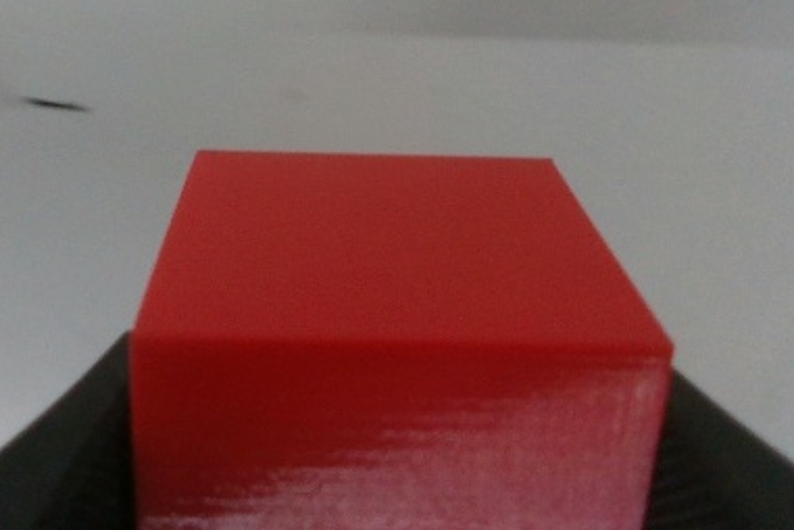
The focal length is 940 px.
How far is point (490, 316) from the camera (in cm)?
10.3
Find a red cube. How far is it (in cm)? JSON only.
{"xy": [399, 374], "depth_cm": 9.6}
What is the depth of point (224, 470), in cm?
9.7
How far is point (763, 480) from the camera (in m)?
0.082
